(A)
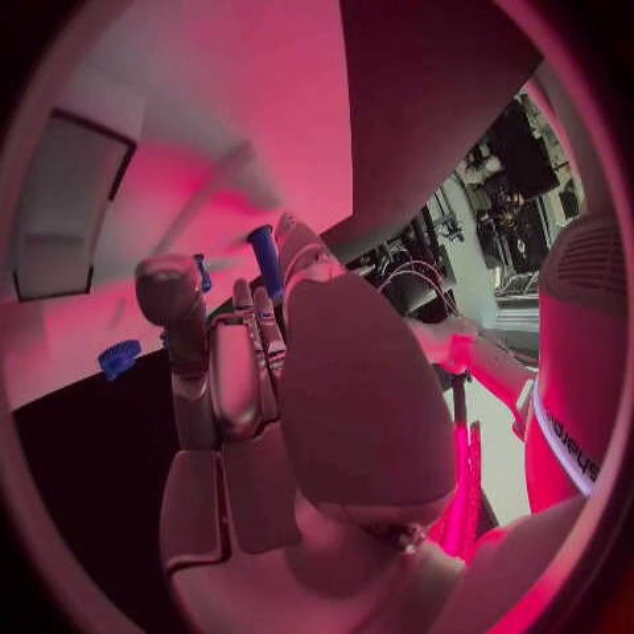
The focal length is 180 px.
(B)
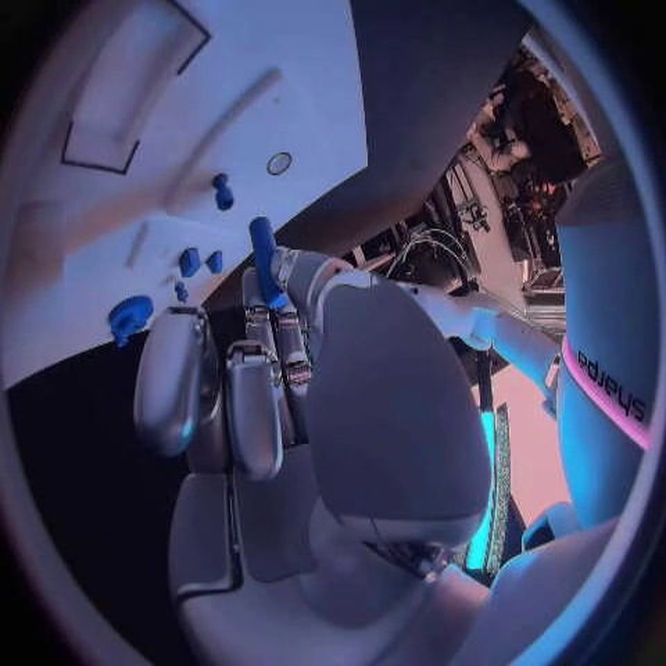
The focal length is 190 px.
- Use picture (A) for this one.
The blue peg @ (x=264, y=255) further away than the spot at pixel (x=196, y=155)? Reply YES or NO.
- YES
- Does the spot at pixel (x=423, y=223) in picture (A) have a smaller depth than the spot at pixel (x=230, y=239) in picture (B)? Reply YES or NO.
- NO
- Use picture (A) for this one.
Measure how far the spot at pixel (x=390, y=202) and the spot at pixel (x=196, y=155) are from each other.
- ~26.9 centimeters
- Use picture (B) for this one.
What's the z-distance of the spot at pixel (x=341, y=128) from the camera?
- ~13.1 centimeters
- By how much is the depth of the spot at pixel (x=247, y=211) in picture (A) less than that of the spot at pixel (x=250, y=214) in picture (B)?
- 7.2 centimeters
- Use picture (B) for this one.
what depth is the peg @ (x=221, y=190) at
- ~10.8 centimeters
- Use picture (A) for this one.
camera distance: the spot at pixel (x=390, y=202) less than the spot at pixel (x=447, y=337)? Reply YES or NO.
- YES
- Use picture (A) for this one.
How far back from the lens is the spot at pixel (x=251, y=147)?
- ~6.5 centimeters
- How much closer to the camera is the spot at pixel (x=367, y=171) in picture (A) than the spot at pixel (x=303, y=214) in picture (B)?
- 10.9 centimeters
